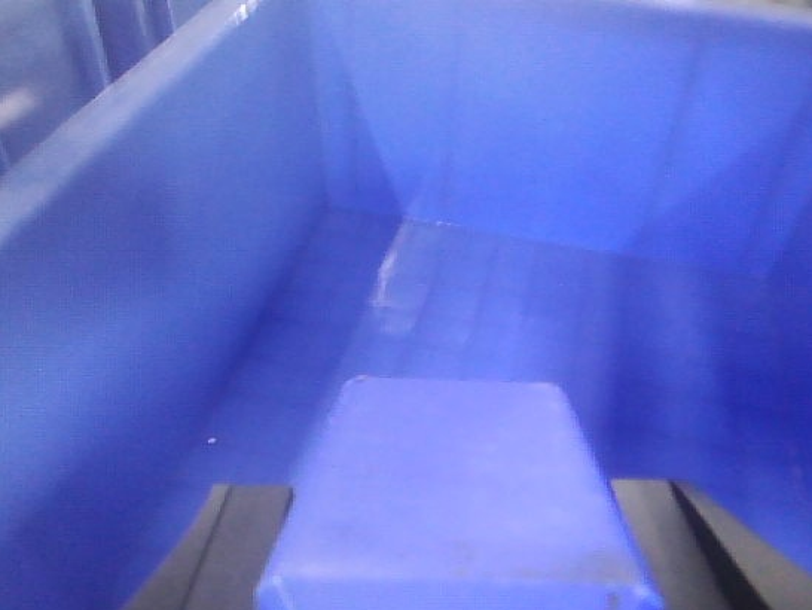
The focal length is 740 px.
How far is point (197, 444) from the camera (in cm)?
37.3
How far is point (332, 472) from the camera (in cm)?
9.4
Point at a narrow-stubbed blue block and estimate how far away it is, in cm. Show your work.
Position in the image: (455, 572)
Edge pixels: (277, 546), (631, 546)
Apparent size = 631 - 277 = 354 px
True size ~ 3.9 cm
Depth = focal length * true size / apparent size = 740 * 3.9 / 354 = 8.2 cm
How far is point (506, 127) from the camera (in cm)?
47.0
